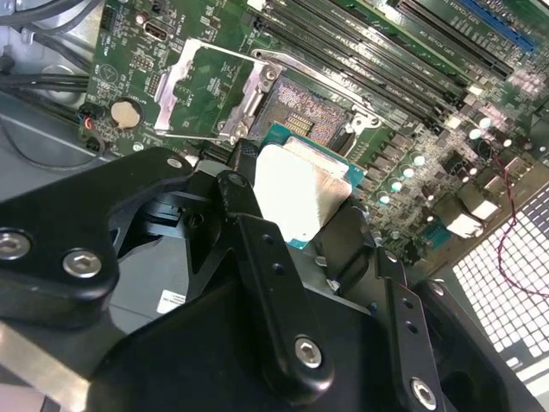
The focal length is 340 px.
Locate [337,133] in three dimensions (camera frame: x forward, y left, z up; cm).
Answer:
(24.9, -4.5, 5.3)

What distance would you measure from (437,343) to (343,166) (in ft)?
0.23

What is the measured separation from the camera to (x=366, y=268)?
0.12 metres

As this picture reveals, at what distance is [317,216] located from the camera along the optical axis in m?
0.15

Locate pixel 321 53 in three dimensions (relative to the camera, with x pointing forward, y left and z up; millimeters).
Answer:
(218, -30, 98)

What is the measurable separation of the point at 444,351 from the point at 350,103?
7.02 inches

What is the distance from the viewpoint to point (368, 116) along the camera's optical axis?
24.2 centimetres

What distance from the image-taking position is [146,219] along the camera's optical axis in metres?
0.10

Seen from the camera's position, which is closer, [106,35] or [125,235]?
[125,235]

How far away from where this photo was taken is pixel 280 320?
6.5 cm

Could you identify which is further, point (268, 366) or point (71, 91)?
point (71, 91)

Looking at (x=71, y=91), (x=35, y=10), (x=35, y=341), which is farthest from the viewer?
(x=71, y=91)

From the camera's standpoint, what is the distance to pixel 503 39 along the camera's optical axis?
21.2 centimetres

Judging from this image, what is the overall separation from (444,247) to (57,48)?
335mm

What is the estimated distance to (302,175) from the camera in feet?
0.46

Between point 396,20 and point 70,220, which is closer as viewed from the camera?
point 70,220

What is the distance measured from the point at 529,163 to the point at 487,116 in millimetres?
48

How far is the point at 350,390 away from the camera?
68mm

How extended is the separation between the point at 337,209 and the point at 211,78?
0.454ft

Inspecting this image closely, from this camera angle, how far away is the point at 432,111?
0.24m

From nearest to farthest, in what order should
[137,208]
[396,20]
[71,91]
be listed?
1. [137,208]
2. [396,20]
3. [71,91]

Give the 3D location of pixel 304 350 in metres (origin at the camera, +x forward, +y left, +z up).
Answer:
(0.062, -0.005, -0.026)

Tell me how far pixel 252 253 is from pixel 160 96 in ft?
0.47
